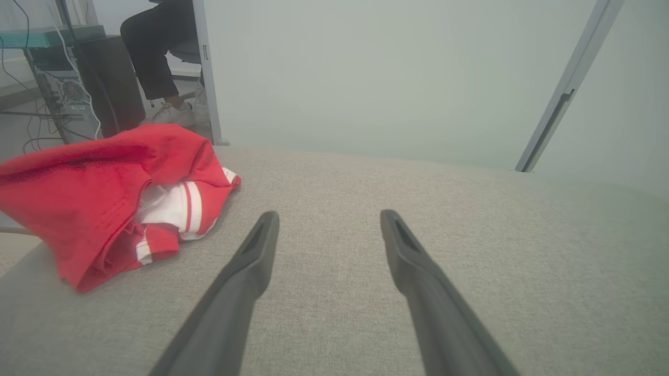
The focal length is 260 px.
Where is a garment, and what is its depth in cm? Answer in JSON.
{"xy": [99, 198], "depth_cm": 21.8}
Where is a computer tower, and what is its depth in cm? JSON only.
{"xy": [62, 93], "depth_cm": 102.2}
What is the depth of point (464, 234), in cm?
31.1
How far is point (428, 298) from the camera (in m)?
0.067
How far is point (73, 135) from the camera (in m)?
1.115
